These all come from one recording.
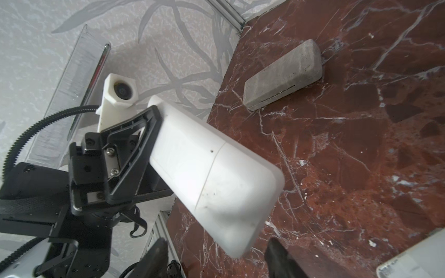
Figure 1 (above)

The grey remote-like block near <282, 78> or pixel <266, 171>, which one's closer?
pixel <266, 171>
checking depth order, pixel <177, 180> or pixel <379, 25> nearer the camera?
pixel <177, 180>
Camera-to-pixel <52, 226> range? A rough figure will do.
19 cm
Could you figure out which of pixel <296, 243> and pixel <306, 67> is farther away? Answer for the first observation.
pixel <306, 67>
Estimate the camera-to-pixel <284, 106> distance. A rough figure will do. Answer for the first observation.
36 cm
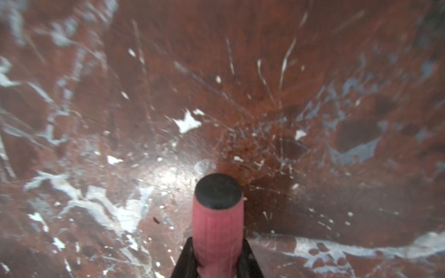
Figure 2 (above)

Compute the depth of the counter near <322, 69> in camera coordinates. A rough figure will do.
7 cm
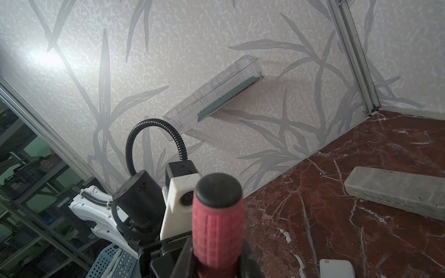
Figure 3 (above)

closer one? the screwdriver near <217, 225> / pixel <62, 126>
the screwdriver near <217, 225>
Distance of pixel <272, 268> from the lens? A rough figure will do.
41 cm
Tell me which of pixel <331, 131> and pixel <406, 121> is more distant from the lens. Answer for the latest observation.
pixel <331, 131>
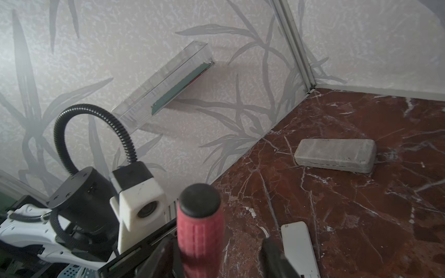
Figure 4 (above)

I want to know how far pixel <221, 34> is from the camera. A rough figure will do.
61 cm
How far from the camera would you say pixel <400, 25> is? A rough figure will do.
42 cm
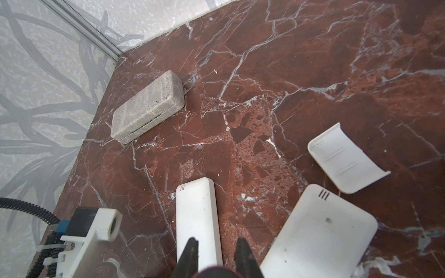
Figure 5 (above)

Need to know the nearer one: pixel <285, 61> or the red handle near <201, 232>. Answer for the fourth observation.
the red handle near <201, 232>
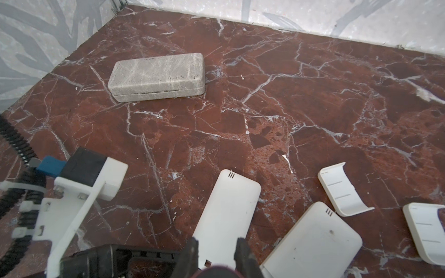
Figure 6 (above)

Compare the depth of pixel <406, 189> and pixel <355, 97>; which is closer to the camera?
pixel <406, 189>
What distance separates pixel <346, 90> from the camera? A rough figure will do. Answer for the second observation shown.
7 cm
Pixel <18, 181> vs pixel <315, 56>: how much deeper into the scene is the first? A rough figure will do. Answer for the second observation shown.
4 cm
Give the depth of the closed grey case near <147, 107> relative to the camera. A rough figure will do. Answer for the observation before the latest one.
30 cm
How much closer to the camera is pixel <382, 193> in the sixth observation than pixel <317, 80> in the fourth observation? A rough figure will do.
52 cm
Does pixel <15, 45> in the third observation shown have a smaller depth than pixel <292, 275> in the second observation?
no
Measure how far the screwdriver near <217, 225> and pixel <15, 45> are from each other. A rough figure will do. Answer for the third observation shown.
88 cm
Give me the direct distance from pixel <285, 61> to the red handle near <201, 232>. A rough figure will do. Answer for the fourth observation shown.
76 cm
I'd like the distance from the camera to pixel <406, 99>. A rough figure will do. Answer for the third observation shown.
57 cm
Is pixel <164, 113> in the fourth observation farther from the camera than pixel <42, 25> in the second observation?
yes
